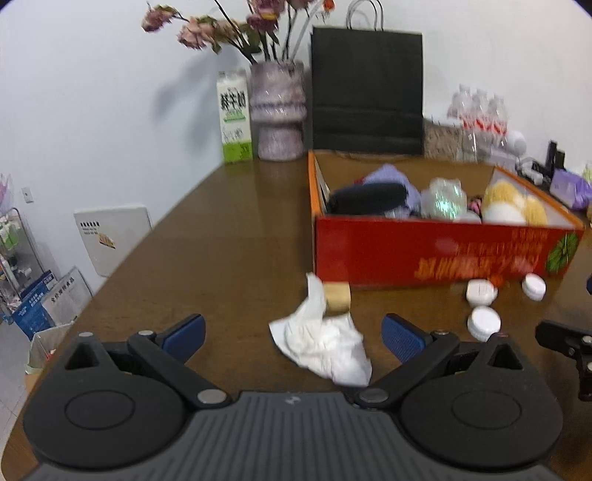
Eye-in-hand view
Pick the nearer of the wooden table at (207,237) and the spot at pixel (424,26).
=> wooden table at (207,237)
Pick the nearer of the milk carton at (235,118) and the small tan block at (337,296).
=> small tan block
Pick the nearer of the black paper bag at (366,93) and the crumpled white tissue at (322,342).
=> crumpled white tissue
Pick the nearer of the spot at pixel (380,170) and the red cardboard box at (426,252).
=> red cardboard box at (426,252)
